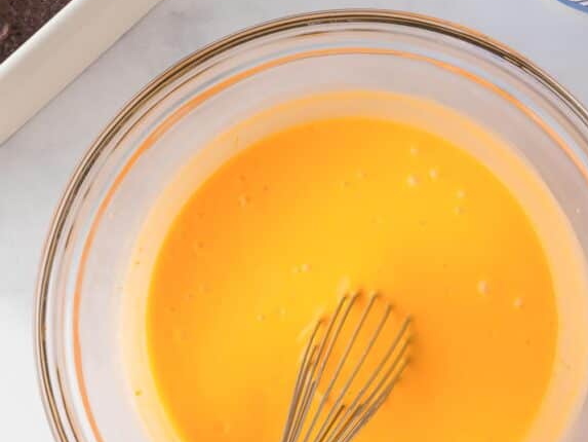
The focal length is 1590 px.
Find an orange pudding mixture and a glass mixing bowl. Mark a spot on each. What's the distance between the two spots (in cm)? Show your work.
Orange pudding mixture: at (404, 255), depth: about 63.0 cm
Glass mixing bowl: at (267, 85), depth: about 65.2 cm
Offset across the image: about 9.0 cm
Depth offset = 65.2 - 63.0 = 2.2 cm
Straight-line distance = sqrt(offset across the image^2 + depth offset^2) = sqrt(9.0^2 + 2.2^2) = 9.3 cm
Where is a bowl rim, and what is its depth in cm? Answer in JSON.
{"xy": [275, 31], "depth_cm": 61.1}
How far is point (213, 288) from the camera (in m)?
0.633
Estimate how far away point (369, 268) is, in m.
0.632
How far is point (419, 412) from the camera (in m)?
0.633
